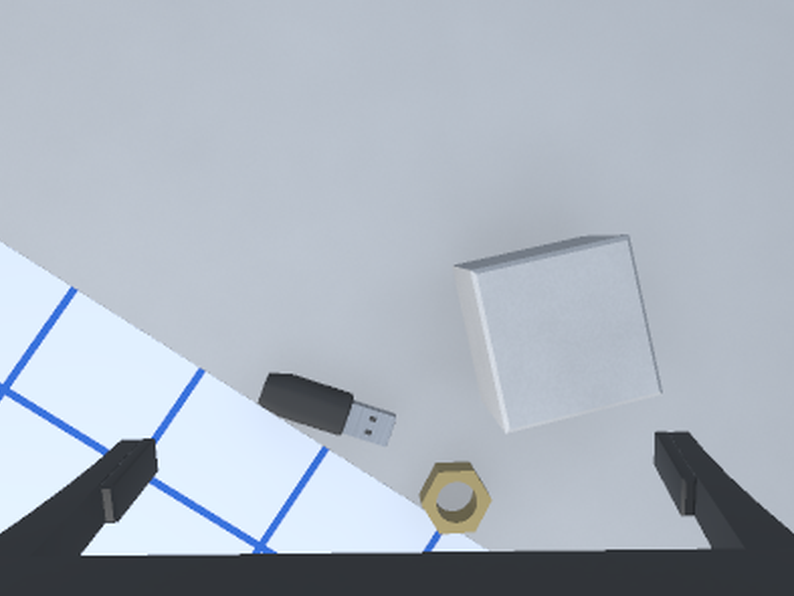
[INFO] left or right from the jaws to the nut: right
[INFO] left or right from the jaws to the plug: left
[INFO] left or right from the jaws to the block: right
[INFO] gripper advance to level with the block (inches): 1.6
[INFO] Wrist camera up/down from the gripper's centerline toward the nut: down
